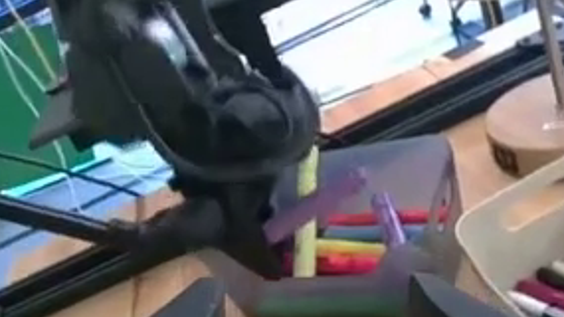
The camera sees point 343,6 at a depth of 375.1 cm.
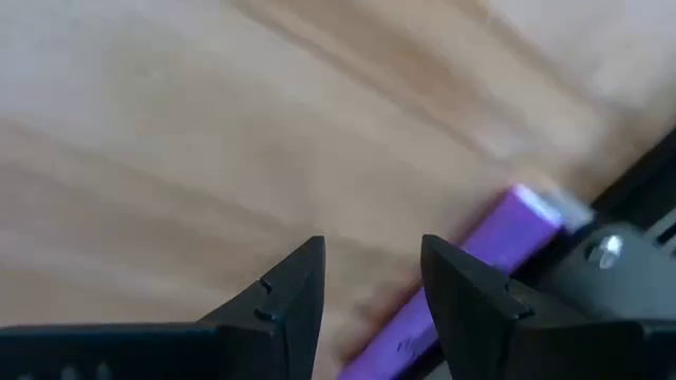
The camera sees point 104,312 at a depth of 12.2 cm.
